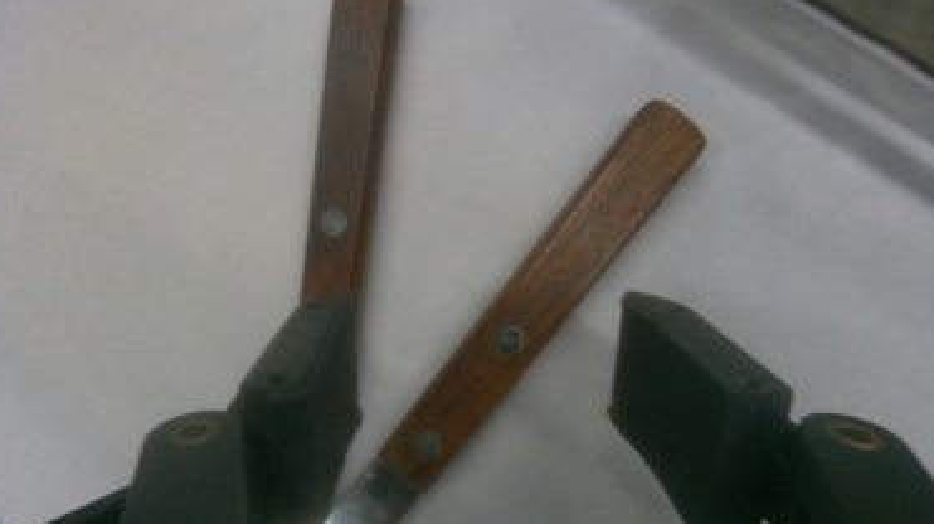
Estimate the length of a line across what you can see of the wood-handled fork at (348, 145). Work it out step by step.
Actual span ≈ 1.4 cm
Edges: (317, 141), (377, 149)
Span in the image = √((377 - 317)² + (149 - 141)²) = 61 px
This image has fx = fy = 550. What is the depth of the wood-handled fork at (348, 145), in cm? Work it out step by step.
Distance from the camera = focal length · actual span / span in the image = 550 · 1.4 / 61 = 12.6 cm
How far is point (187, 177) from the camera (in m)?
0.14
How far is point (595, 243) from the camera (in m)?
0.12
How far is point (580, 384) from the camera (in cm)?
12.3
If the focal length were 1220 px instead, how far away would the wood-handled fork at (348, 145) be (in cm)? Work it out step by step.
Distance from the camera = focal length · actual span / span in the image = 1220 · 1.4 / 61 = 28.0 cm
